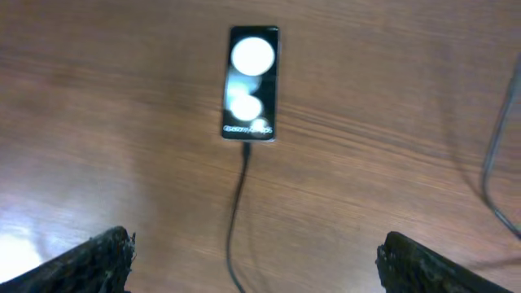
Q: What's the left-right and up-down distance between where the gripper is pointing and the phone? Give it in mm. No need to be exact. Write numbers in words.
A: left ten millimetres / up eighteen millimetres
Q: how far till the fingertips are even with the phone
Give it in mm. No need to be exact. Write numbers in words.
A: two hundred ninety-nine millimetres
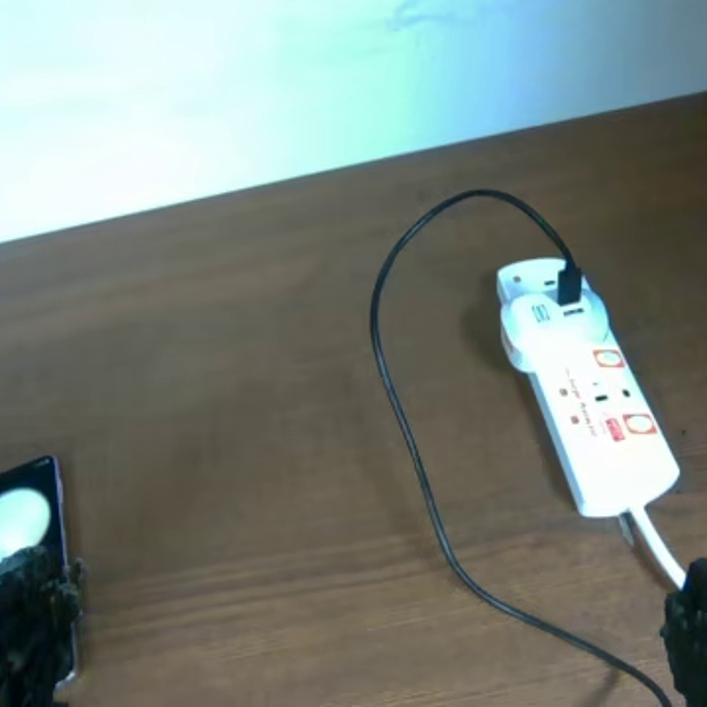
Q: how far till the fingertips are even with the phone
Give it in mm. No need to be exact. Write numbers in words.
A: two hundred ninety-three millimetres
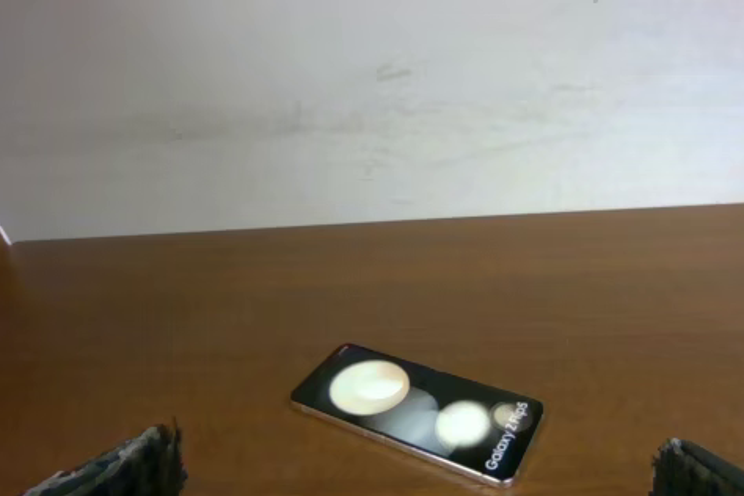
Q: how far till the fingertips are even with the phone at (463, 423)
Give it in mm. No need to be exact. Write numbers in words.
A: one hundred eighty-three millimetres
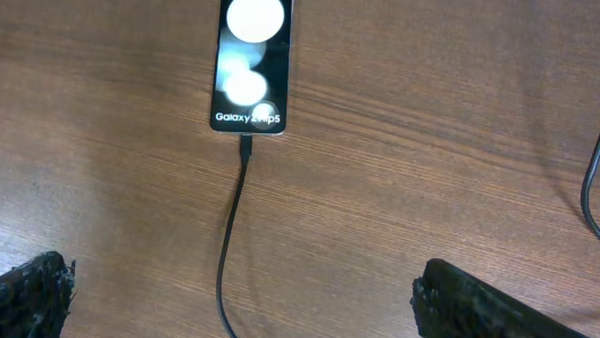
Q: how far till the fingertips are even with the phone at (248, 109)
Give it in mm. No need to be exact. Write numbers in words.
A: two hundred fifty-two millimetres
